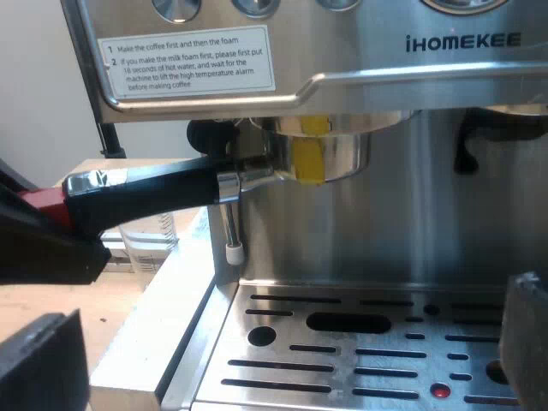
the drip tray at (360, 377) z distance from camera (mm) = 310
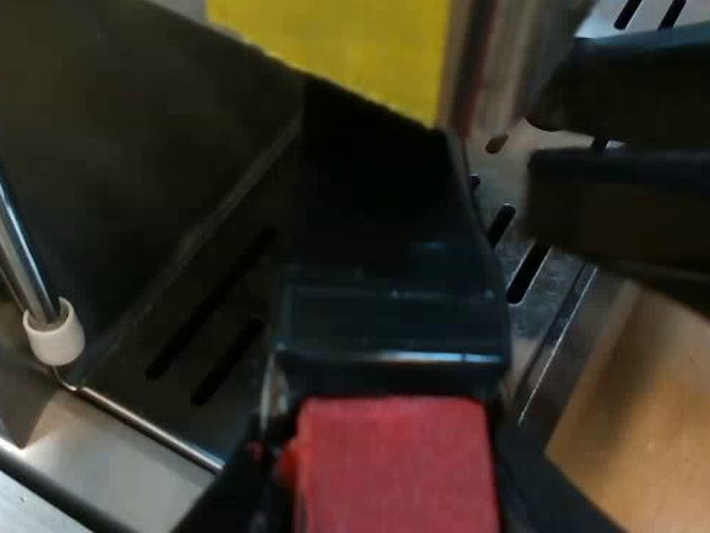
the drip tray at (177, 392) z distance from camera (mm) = 252
